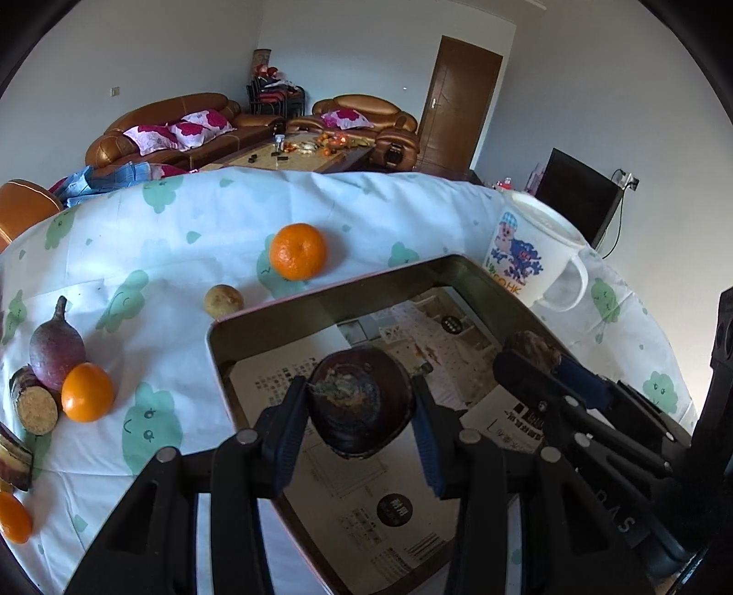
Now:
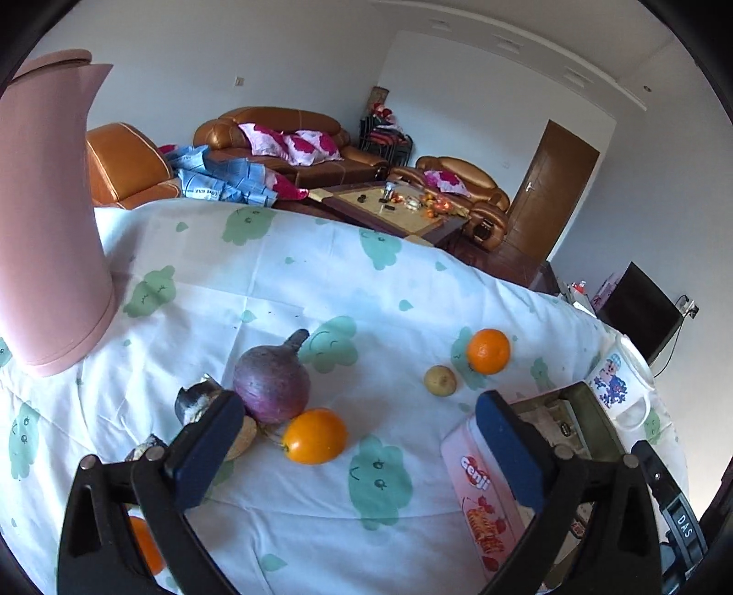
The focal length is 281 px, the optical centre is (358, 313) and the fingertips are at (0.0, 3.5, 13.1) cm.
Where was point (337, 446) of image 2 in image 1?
[101, 399]
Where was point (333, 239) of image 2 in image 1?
[119, 204]
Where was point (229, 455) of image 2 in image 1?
[35, 428]
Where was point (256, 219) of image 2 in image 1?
[65, 218]
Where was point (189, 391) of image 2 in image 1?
[12, 379]
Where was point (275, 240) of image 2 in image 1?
[78, 229]
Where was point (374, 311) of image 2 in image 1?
[164, 255]
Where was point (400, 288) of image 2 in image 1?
[184, 221]
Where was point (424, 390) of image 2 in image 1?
[209, 319]
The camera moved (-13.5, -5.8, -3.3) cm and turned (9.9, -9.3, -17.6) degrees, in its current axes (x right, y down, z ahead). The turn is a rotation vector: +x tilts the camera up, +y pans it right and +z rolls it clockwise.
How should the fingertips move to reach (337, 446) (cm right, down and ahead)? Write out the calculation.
Match in image 1: (101, 399)
Lens distortion: too large to triangulate
Depth ≈ 15.4 cm
Right of the camera ≈ -1.2 cm
Down from the camera ≈ 7.9 cm
From the fingertips = (right, down, depth) - fingertips = (-1.2, 7.9, 15.4) - (0.0, 3.5, 13.1) = (-1.2, 4.4, 2.3) cm
Between the fingers? no
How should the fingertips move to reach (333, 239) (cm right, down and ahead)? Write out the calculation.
Match in image 1: (119, 204)
Lens distortion: too large to triangulate
Depth ≈ 26.6 cm
Right of the camera ≈ -2.4 cm
Down from the camera ≈ -7.2 cm
From the fingertips = (right, down, depth) - fingertips = (-2.4, -7.2, 26.6) - (0.0, 3.5, 13.1) = (-2.4, -10.7, 13.5) cm
Between the fingers? no
